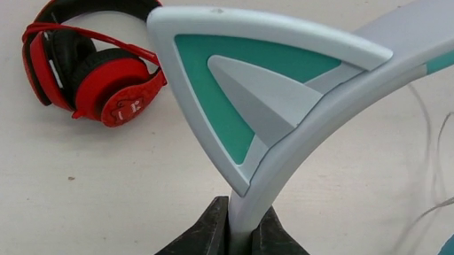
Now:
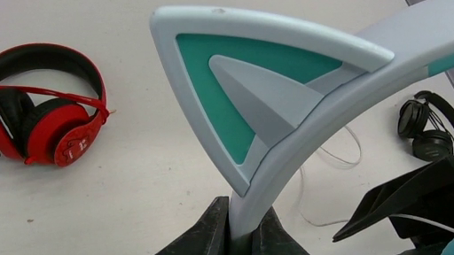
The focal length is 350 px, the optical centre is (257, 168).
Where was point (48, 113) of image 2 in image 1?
[101, 65]
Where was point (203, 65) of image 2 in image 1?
moved
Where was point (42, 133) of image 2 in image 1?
[91, 87]
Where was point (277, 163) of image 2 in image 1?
moved
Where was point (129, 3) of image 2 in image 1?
out of view
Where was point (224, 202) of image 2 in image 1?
on the gripper
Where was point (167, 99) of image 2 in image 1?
hidden
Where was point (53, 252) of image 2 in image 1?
[88, 218]
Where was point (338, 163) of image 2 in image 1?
[432, 179]
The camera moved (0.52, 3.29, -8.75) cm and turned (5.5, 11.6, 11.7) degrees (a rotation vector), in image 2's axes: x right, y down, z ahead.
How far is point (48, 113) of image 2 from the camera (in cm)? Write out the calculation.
In image 1: (101, 65)
Lens distortion: small
Corrected for the turn = (101, 65) rotated by (-5.5, -11.6, -11.7) degrees = (-6, 135)
Disparity in x = -6 − 48 = -54 px
Pixels from centre = -6 − 257 = -263 px
Depth = (focal length × move right − pixels from centre × move ahead) / disparity = (350 × 0.52 − (-263) × (-8.75)) / (-54) = (182 − 2301.25) / (-54) = -2119.25 / (-54) = 39.2 cm
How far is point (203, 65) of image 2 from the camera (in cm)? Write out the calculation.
In image 1: it moved, so can't triangulate
Estimated depth ≈ 8.0 cm
